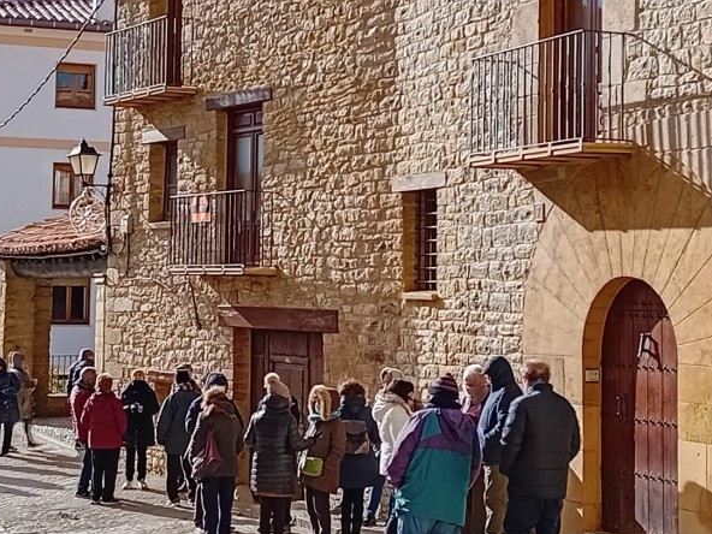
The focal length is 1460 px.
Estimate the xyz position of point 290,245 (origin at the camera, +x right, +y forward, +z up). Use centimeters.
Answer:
(-76, 1699, 24)

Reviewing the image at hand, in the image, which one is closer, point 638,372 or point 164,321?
point 638,372

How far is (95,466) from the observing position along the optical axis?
52.8ft

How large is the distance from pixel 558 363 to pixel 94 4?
23.9m

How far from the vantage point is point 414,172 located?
15.0 metres

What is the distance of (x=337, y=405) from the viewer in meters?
16.0

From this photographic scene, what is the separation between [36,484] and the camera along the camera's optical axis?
17858 millimetres

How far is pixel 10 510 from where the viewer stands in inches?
620

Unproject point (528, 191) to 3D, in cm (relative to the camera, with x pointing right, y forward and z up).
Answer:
(153, 1310, 67)

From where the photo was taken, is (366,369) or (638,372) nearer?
(638,372)

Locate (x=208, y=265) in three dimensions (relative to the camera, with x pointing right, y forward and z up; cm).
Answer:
(-181, 1791, 2)

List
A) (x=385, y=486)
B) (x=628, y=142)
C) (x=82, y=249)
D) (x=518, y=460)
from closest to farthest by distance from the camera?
(x=518, y=460) < (x=628, y=142) < (x=385, y=486) < (x=82, y=249)

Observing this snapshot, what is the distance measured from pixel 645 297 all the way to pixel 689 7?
239 centimetres

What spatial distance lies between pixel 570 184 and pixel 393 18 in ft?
12.3

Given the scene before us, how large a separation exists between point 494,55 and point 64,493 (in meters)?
7.61

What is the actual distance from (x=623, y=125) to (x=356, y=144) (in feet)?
15.2

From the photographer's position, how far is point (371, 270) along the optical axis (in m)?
15.6

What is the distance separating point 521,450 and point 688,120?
3116 millimetres

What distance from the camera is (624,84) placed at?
11.8 metres

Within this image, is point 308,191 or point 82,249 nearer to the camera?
point 308,191

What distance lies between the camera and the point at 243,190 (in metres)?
17.8

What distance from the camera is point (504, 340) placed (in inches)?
531

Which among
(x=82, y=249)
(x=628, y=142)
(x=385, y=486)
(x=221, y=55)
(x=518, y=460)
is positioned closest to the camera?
(x=518, y=460)
